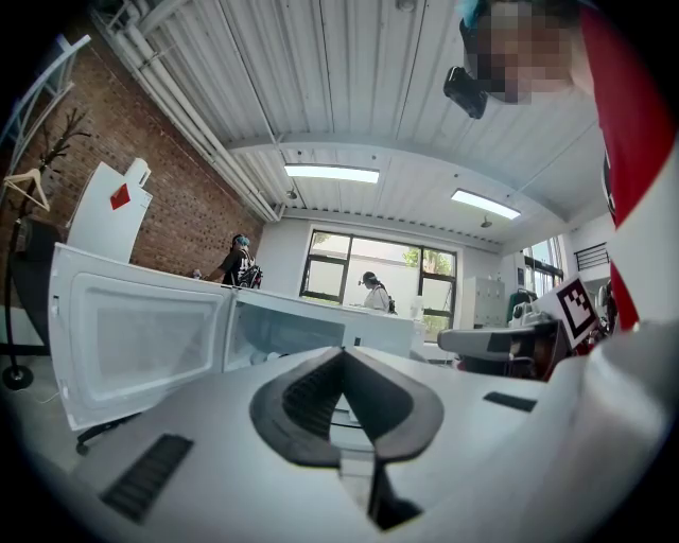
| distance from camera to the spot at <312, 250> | 337cm |
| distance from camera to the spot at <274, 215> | 291cm |
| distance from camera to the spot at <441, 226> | 298cm |
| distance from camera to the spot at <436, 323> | 300cm |
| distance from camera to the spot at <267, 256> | 316cm |
